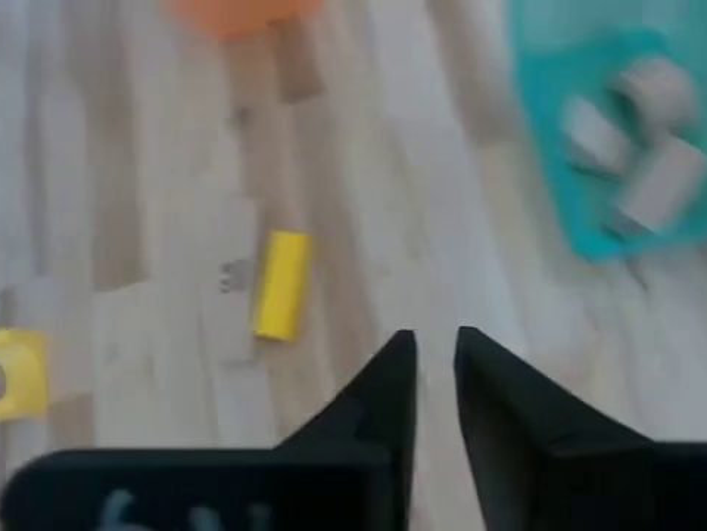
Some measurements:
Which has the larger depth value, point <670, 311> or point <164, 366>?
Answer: point <164, 366>
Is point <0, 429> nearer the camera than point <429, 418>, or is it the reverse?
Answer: point <429, 418>
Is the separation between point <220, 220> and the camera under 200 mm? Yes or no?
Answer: No.
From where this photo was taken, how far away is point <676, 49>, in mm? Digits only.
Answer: 325
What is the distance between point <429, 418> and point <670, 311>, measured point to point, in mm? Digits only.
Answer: 169
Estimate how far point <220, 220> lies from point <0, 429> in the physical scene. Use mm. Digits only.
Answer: 230
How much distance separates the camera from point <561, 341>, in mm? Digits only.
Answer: 300
